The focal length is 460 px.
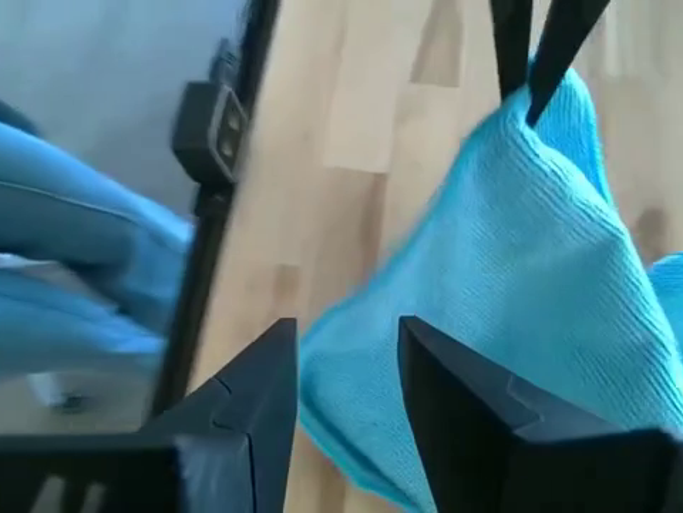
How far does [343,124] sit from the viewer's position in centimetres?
30.5

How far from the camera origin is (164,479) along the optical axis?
35 millimetres

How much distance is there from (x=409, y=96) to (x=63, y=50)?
1.39 metres

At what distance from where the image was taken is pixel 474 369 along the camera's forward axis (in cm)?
7.8

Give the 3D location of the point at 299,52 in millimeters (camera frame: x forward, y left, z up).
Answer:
(325, 30, 144)

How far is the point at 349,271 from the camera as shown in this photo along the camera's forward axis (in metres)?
0.28

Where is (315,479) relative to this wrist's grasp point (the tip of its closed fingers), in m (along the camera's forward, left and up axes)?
(0.130, 0.016, -0.097)

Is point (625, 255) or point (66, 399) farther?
point (66, 399)

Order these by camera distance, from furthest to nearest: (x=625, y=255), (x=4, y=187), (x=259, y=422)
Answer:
(x=4, y=187) > (x=625, y=255) > (x=259, y=422)

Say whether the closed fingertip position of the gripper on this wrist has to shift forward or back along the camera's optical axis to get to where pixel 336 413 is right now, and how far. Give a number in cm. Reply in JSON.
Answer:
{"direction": "forward", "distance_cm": 12.4}

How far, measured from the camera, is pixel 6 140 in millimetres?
465

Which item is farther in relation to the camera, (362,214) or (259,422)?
(362,214)

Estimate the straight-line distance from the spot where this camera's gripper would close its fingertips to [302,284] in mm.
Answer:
166

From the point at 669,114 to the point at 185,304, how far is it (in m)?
0.32

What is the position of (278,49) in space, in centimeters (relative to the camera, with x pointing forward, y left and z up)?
(32.6, 4.6, 14.8)

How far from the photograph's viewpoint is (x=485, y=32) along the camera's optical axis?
32.5 centimetres

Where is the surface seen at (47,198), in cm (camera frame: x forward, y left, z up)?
(48.6, 32.6, 6.4)

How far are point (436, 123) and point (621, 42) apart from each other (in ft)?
0.45

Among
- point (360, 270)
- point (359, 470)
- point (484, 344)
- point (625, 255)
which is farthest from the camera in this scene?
point (360, 270)

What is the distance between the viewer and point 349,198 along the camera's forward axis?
289 millimetres

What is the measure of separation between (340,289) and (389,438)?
8.6 cm

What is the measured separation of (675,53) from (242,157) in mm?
288

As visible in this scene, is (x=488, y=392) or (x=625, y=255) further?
(x=625, y=255)

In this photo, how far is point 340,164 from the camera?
297 millimetres

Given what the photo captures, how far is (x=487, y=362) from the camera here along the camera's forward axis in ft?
0.27

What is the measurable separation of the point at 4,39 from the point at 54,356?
1.33 meters

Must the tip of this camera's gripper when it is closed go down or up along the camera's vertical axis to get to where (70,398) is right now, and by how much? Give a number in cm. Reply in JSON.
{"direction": "down", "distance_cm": 29.1}
